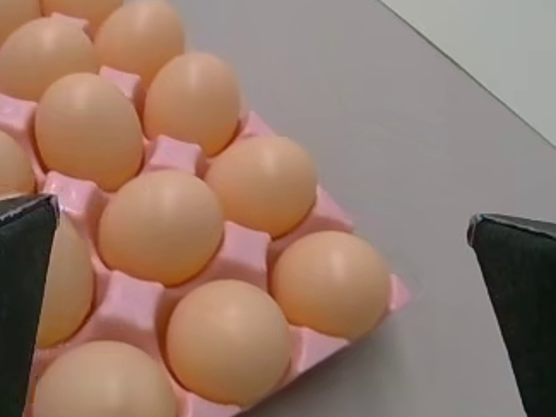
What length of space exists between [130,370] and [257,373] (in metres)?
0.038

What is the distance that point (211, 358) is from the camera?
20.3 cm

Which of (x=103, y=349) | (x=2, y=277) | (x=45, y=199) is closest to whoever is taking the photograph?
(x=2, y=277)

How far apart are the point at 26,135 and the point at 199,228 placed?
0.263ft

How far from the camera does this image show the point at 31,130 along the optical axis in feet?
0.823

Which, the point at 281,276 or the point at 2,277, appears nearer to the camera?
the point at 2,277

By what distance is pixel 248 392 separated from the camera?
0.671 feet

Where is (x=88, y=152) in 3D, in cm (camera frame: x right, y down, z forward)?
(-6.9, -2.0, 24.1)

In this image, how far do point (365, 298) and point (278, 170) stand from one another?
0.187 feet

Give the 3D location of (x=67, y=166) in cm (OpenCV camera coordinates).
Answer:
(-7.7, -1.5, 24.2)

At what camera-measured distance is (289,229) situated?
0.256 meters

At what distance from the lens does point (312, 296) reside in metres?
0.229

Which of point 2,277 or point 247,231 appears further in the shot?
point 247,231

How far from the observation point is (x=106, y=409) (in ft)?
0.595

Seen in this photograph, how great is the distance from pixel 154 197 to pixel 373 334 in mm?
101

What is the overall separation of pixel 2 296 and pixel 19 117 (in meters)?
0.194

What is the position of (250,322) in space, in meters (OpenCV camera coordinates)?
(-0.009, 0.034, 0.207)

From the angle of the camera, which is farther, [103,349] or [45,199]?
[103,349]

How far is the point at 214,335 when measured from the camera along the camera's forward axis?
0.672 ft

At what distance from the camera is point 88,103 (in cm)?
24.5

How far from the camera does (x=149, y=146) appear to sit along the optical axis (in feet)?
0.864

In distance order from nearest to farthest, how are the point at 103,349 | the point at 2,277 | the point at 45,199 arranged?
the point at 2,277
the point at 45,199
the point at 103,349

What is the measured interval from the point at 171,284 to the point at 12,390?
0.148 metres
